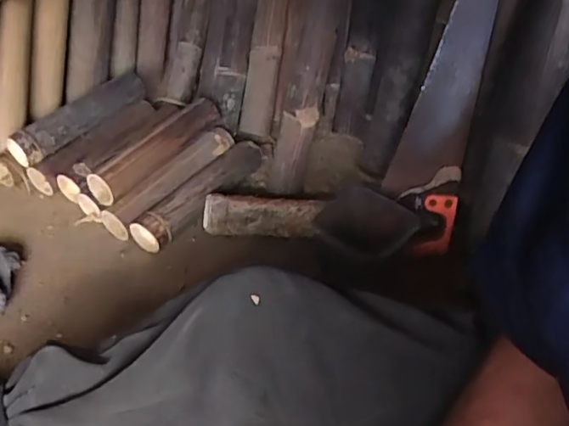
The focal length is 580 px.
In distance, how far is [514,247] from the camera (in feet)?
1.318

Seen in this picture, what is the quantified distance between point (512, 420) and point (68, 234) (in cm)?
70.3

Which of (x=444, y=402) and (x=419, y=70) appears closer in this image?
(x=444, y=402)

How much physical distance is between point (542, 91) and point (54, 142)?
0.744 m

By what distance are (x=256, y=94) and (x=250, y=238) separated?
33.8cm

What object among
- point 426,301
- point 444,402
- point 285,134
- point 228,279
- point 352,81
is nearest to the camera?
point 444,402

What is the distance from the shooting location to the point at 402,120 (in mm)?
935

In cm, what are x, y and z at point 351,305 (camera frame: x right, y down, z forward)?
(5.9, 8.2, 51.7)

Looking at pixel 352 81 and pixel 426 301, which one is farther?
pixel 352 81

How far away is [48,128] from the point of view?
0.955 m

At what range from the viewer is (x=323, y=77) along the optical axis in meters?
0.893

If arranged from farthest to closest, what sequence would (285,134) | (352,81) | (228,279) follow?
1. (352,81)
2. (285,134)
3. (228,279)

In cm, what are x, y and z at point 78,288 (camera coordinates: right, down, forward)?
(-29.1, 10.8, 81.9)

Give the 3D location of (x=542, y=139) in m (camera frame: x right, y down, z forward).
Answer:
(0.172, -0.049, 0.386)

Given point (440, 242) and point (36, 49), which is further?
point (36, 49)

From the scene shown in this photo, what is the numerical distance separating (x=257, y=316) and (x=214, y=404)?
10.5 centimetres

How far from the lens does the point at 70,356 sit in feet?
1.868

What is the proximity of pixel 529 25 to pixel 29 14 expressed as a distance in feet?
2.488

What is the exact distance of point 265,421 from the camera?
1.908 ft

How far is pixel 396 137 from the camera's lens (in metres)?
0.947

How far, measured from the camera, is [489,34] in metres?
0.793

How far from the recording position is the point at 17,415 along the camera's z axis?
57.1 centimetres

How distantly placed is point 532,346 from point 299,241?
49.1 centimetres
